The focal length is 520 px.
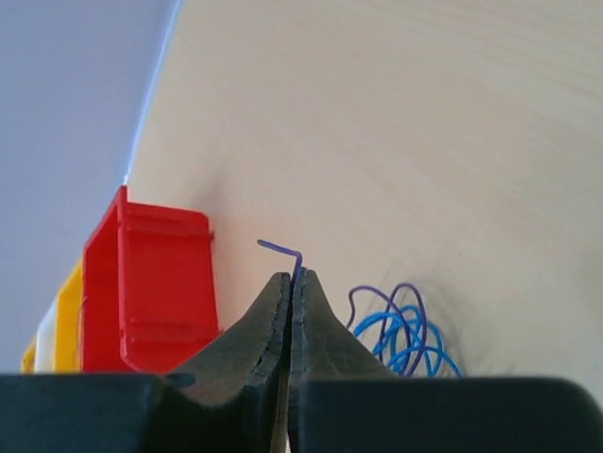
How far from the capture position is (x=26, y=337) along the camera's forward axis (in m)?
0.84

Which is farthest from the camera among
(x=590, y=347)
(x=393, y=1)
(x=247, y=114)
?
(x=247, y=114)

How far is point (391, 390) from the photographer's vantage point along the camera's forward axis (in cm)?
3.4

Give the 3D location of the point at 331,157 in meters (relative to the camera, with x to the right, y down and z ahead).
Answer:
(0.019, -0.042, 0.320)

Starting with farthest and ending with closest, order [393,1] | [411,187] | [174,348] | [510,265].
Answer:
1. [174,348]
2. [393,1]
3. [411,187]
4. [510,265]

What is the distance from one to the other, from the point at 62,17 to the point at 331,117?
17.65 inches

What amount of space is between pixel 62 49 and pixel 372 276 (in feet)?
1.77

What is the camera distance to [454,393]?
0.03 metres

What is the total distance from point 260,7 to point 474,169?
0.28m

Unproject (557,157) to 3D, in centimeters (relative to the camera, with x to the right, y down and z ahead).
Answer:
(9.9, -2.7, 19.7)

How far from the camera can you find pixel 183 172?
0.52 m

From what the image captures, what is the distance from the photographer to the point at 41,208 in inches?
28.78

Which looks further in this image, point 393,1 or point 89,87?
point 89,87

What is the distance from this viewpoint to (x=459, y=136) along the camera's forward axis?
0.24m

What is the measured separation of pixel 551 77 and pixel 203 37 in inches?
16.14

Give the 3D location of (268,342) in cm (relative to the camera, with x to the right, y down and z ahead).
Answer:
(-0.6, 2.1, 9.5)

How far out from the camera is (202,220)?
439 mm

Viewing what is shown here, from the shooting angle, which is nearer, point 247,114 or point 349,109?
point 349,109

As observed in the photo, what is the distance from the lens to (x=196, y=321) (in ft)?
1.30

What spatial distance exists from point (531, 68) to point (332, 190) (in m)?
0.14

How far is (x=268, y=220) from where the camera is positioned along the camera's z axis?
37.0 centimetres

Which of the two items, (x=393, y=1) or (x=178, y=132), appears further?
(x=178, y=132)

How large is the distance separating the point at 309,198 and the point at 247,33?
0.19 meters
